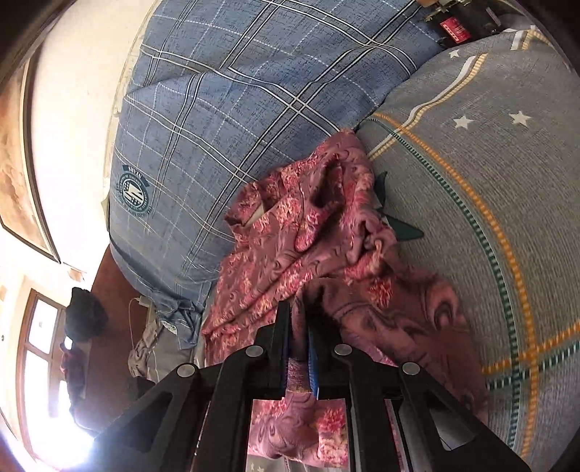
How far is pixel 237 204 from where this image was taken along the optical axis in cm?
37.0

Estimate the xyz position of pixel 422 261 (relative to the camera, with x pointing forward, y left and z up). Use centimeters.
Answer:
(12.2, -8.0, -1.0)

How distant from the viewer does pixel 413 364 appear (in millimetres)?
65

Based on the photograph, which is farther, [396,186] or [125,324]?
[125,324]

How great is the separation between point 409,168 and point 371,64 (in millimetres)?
161

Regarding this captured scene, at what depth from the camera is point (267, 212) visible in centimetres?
29.9

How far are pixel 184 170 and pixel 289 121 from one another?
21.8 cm

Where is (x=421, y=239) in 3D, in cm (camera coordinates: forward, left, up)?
(12.8, -8.4, 0.4)

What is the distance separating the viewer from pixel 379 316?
0.097m

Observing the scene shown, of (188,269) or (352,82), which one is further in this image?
(188,269)

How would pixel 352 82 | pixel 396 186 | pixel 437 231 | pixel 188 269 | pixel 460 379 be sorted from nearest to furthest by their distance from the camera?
1. pixel 460 379
2. pixel 437 231
3. pixel 396 186
4. pixel 352 82
5. pixel 188 269

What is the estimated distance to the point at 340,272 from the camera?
0.146 meters

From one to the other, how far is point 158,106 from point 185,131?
7.7cm

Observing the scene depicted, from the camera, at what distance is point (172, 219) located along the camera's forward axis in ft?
1.468

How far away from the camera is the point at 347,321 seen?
0.320ft

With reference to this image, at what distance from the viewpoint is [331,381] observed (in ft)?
0.218

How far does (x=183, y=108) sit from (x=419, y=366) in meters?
0.402
